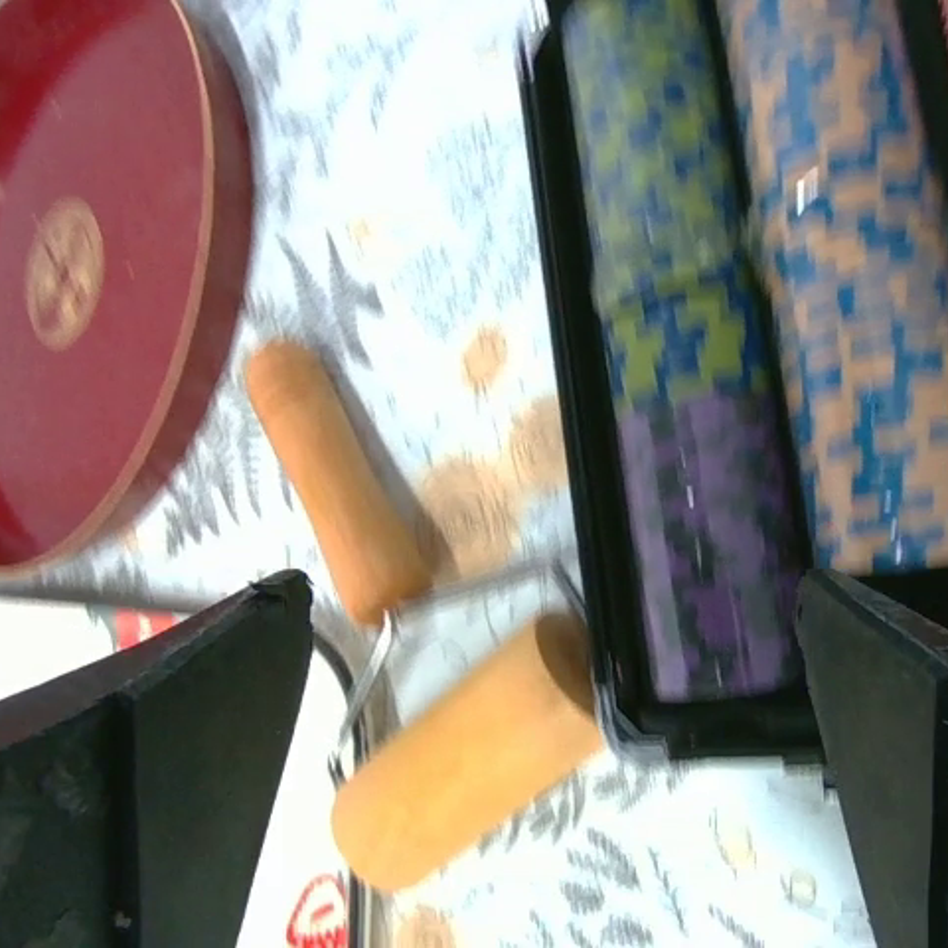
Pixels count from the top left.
Which object has the greater depth, the tan wooden roller at (x=506, y=735) or the lacquered red plate at (x=72, y=241)? The lacquered red plate
Ignore everything else; how wide is the tan wooden roller at (x=506, y=735)? 1.5 inches
